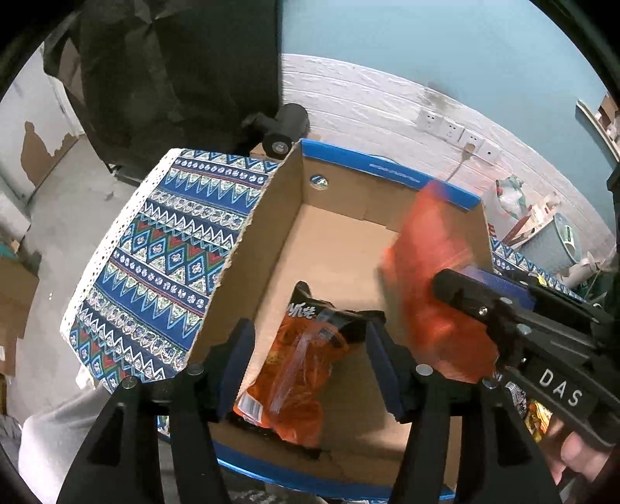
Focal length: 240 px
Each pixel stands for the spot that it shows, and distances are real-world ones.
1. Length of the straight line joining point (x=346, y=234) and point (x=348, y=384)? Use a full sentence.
The actual distance between point (x=346, y=234) and point (x=348, y=384) is close to 18.9 centimeters.
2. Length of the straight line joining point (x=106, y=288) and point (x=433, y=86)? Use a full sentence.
The actual distance between point (x=106, y=288) and point (x=433, y=86) is close to 95.2 centimeters.
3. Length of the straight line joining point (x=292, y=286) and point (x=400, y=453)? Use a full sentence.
The actual distance between point (x=292, y=286) and point (x=400, y=453) is close to 24.4 centimeters.
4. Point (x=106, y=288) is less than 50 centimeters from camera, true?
yes
